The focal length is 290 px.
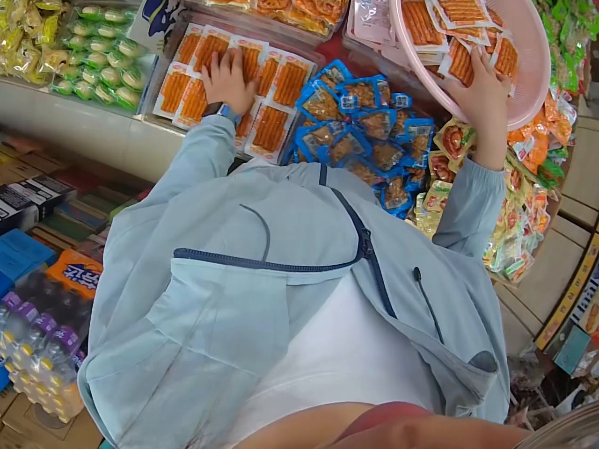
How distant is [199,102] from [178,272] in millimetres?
459

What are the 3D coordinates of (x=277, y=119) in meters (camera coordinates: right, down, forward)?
(-0.041, -0.209, 0.553)

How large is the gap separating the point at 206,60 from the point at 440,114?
1.723 ft

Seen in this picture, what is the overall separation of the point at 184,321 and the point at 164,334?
0.016 m

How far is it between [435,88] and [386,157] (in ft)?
0.670

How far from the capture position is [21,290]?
1.510 feet

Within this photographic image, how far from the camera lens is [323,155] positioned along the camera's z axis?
0.530 metres

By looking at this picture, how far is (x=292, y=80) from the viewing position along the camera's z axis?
0.525 metres

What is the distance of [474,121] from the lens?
326mm

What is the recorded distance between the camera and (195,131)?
448 mm

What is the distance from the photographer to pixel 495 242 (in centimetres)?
63.6

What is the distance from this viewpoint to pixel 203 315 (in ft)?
0.540

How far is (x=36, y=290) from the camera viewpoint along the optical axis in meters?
0.490

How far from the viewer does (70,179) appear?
3.536 feet

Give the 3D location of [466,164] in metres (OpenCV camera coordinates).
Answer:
(0.243, -0.082, 0.360)

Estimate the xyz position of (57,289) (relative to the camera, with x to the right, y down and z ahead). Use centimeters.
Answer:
(-61.4, 17.9, 54.1)
